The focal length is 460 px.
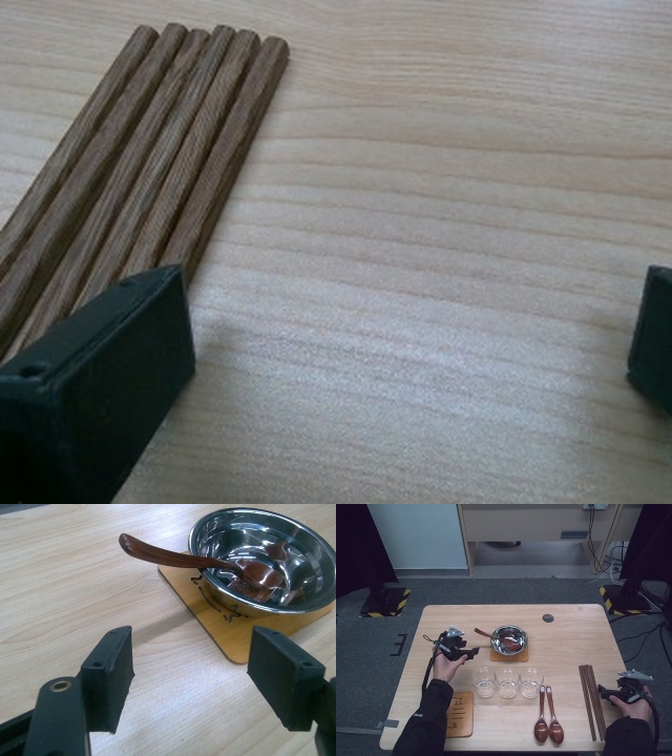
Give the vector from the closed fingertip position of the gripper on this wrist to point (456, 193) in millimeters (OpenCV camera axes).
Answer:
(14, -21, 3)

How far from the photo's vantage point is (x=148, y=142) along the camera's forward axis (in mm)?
121

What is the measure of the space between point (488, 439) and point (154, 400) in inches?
2.45

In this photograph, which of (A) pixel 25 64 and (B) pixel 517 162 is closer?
(B) pixel 517 162

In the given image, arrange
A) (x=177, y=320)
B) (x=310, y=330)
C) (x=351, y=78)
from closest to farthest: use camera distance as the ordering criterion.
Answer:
(x=177, y=320) < (x=310, y=330) < (x=351, y=78)

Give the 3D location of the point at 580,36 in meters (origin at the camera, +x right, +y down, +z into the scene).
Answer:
(0.077, -0.068, 0.137)

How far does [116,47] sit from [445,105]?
0.344ft

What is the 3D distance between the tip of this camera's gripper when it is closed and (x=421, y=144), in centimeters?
3.8

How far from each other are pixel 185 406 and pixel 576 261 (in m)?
0.093

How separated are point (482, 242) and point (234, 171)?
0.212 ft

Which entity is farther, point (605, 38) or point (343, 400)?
point (605, 38)

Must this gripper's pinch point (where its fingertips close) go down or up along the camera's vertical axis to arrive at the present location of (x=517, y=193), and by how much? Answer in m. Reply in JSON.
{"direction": "up", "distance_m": 0.021}

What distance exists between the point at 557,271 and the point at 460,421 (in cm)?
4.2

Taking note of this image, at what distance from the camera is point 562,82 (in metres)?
0.129

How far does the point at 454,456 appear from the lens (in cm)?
8.8

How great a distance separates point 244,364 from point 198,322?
1.5 cm

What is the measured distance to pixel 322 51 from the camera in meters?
0.141

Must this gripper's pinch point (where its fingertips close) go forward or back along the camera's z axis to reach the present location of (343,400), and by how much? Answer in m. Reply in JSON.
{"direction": "back", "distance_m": 0.017}

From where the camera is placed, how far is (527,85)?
0.129 meters

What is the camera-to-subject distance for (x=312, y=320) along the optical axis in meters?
0.103

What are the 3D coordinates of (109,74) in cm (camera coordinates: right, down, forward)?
(-6.3, -5.0, 13.3)

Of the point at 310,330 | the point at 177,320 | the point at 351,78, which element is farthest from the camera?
the point at 351,78

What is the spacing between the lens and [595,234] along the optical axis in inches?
4.20

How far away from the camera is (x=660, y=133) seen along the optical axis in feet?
0.389

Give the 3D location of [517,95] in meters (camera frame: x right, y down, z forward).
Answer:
(0.053, -0.045, 0.128)

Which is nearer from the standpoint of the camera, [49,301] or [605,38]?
[49,301]

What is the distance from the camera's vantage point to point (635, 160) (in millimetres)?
115
